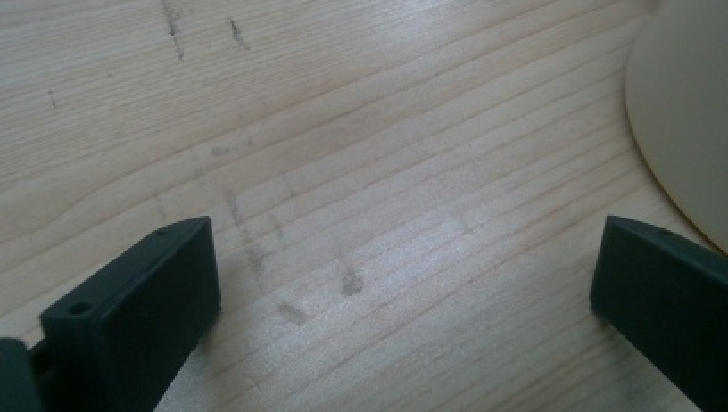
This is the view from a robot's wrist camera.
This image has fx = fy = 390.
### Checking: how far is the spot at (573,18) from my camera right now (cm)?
14.7

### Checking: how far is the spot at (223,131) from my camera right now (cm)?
12.4

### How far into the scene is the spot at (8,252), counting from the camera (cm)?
10.6

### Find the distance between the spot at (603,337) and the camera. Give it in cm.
9.8

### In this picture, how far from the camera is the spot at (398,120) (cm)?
12.6

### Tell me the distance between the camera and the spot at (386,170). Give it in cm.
11.8

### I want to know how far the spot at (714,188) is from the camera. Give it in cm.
10.2

